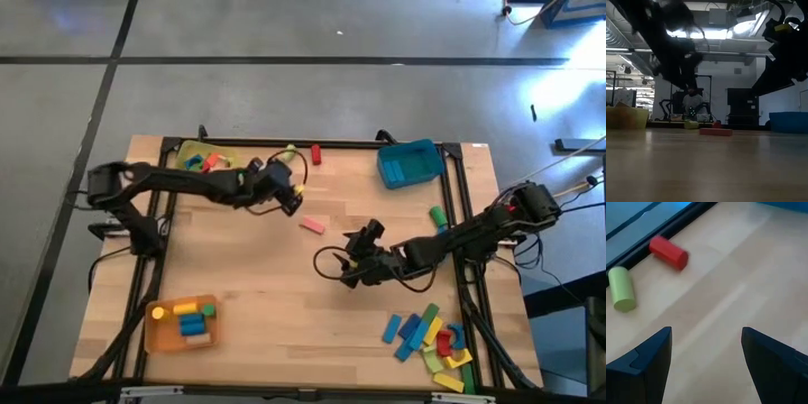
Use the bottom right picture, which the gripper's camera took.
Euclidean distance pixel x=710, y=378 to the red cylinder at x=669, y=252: 0.181 m.
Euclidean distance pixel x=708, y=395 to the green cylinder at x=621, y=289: 0.171 m.
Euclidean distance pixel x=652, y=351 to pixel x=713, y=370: 0.155 m.
